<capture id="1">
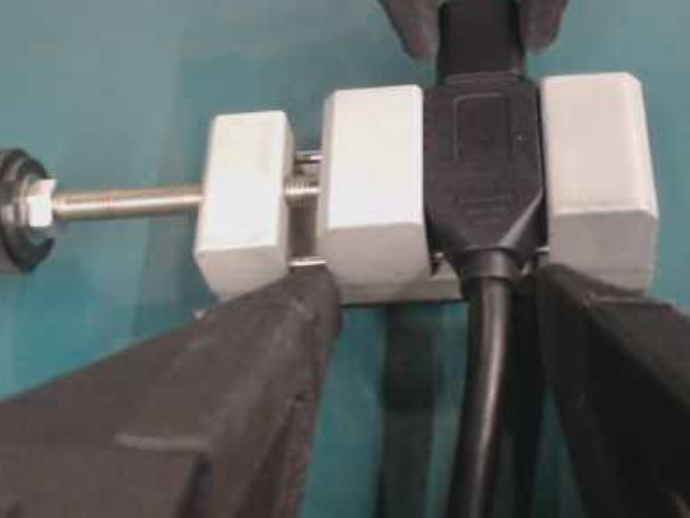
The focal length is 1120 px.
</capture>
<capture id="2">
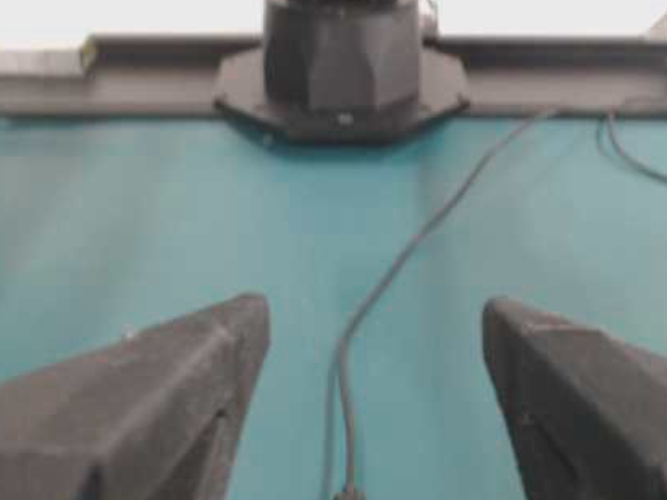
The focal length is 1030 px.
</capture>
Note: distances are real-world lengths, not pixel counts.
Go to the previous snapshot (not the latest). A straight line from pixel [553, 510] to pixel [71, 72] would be 10.8 cm long.
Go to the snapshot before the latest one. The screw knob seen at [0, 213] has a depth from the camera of 14.8 cm.
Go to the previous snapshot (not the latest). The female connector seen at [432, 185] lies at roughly 15.4 cm from the camera.
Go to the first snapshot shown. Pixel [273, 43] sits 18.6 cm from the camera.
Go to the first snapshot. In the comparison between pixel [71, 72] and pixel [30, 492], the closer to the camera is pixel [30, 492].
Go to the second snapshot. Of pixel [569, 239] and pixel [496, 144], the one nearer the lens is pixel [569, 239].
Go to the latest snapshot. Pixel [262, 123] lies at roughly 76.2 cm from the camera.
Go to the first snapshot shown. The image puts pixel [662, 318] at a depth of 11.8 cm.
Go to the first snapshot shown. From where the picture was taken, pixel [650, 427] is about 10.2 cm away.
